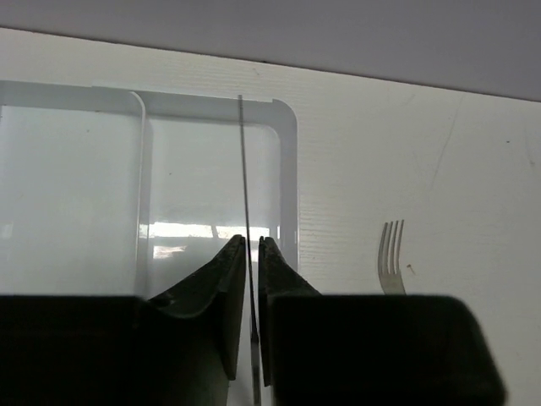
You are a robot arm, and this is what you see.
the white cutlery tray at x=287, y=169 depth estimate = 0.254 m.
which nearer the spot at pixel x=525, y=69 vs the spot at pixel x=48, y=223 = The spot at pixel x=48, y=223.
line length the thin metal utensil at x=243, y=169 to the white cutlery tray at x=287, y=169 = 0.034 m.
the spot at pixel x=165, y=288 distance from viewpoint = 0.087 m.
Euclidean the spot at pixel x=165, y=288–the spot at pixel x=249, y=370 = 0.176 m.
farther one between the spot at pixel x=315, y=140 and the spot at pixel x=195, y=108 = The spot at pixel x=315, y=140.
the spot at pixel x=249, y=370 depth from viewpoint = 0.235 m.
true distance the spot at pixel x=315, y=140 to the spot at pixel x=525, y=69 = 0.191 m.
